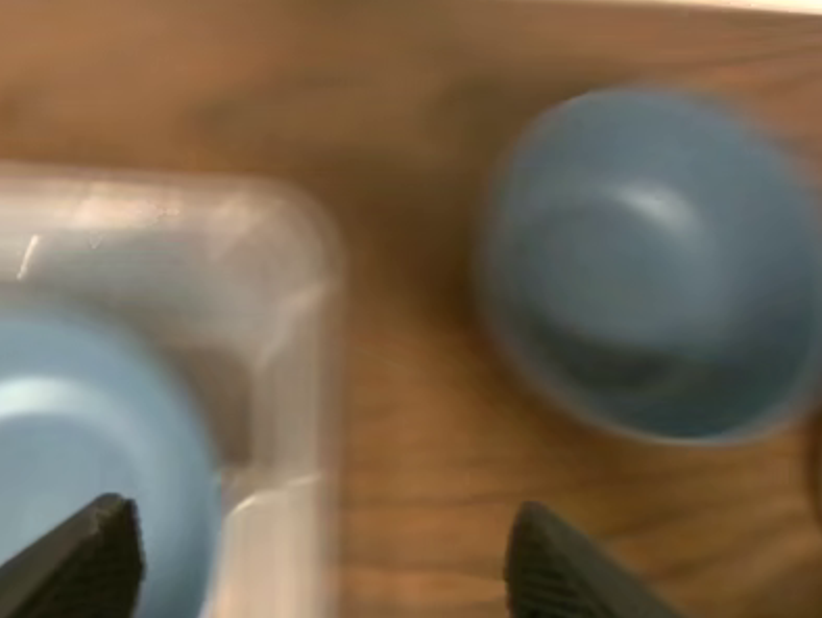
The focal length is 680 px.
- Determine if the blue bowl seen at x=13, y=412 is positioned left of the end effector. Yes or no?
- yes
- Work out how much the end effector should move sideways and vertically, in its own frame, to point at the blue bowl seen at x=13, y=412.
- left 14.4 cm and down 10.7 cm
